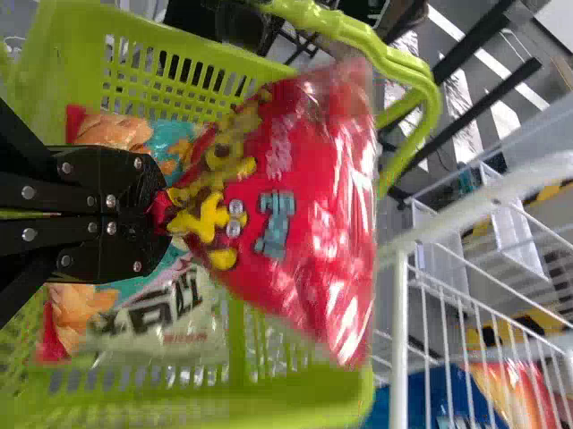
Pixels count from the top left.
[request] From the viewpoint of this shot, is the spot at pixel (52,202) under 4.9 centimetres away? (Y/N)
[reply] N.
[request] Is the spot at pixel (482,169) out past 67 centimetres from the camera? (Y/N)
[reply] Y.
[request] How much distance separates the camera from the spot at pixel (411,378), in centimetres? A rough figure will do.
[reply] Around 39 centimetres.
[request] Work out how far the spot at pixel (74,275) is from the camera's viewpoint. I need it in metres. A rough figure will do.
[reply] Around 0.12 metres.
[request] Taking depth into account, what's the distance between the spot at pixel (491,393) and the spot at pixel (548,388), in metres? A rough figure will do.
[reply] Around 0.07 metres.
